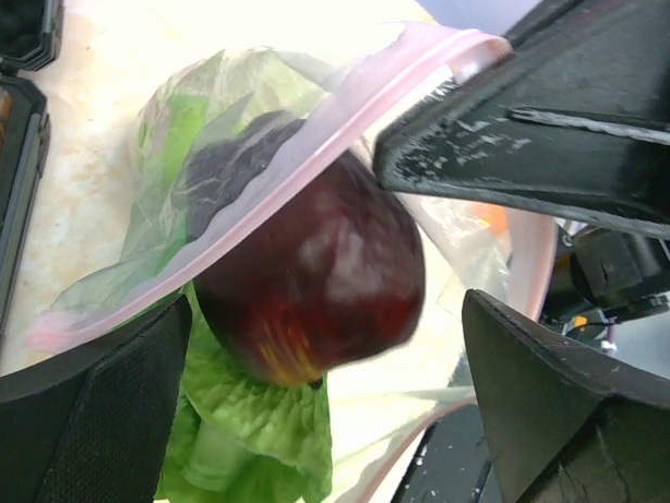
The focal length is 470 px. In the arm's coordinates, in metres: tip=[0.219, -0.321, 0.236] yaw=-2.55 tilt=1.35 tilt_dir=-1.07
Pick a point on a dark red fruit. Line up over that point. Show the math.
Dark red fruit: pixel (310, 298)
Going straight down, the gripper lands at: (329, 302)
Error right in the picture ≈ -0.014 m
Error up in the picture ≈ -0.007 m
Picture right, in the arm's axes = (cos(yaw), sin(yaw)) = (cos(-2.55), sin(-2.55)) = (-0.830, -0.558)
Picture up, in the arm's axes = (-sin(yaw), cos(yaw)) = (0.558, -0.830)
Move = error right * picture right + error up * picture up = -0.014 * (-0.830, -0.558) + (-0.007) * (0.558, -0.830) = (0.008, 0.014) m
Goal = tip + move = (0.219, -0.321) + (0.008, 0.014) = (0.227, -0.307) m
Length of the move = sqrt(0.008^2 + 0.014^2) = 0.016 m
Lined up before moving (within 0.02 m)? 0.016 < 0.02, so yes
